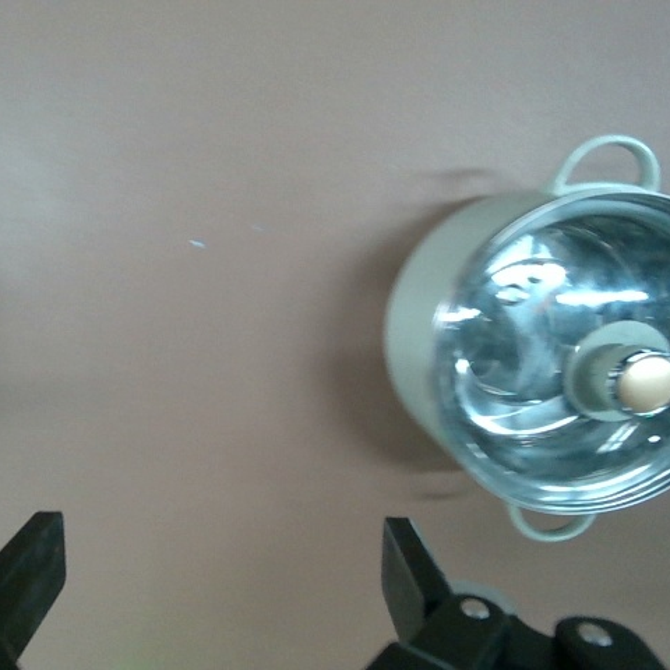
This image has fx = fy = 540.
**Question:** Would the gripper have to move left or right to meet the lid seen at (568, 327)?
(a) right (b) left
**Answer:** a

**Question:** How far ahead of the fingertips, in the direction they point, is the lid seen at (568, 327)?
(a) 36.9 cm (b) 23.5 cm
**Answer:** b

